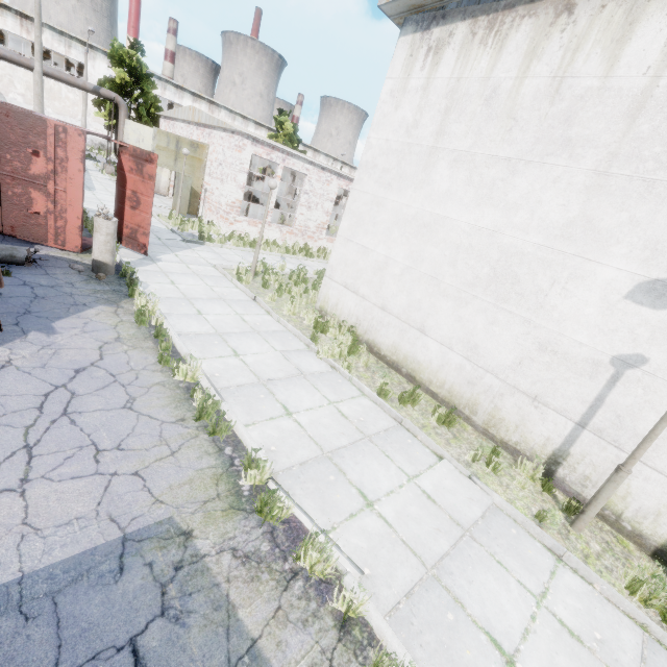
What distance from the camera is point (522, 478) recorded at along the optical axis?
591 cm

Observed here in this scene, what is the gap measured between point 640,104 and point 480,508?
6.79 metres

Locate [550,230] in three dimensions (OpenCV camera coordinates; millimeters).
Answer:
(4029, -1903, 6184)

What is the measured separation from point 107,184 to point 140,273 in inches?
630

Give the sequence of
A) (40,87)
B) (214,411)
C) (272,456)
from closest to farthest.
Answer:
(272,456) → (214,411) → (40,87)

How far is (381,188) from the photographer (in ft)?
29.1

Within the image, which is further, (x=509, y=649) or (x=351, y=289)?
(x=351, y=289)

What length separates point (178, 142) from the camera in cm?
1781

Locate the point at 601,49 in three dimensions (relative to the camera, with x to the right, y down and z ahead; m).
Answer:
(4.48, -4.74, 5.57)

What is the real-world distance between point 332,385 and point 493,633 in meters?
4.50

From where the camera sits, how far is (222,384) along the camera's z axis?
5969 mm

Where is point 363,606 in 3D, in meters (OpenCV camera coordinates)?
(0.28, 2.61, 3.20)

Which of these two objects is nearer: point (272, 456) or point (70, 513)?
point (70, 513)

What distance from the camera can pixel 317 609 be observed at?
3.21 meters

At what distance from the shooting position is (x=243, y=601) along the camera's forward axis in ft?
10.1

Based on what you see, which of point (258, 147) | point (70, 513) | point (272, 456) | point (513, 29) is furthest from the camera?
point (258, 147)

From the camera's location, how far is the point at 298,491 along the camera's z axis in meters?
4.38

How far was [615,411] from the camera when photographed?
5621 mm

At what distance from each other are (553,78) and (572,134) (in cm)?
115

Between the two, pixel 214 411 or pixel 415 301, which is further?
pixel 415 301

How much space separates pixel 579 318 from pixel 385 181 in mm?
5588

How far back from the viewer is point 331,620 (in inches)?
125

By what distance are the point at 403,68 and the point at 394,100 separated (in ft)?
2.32
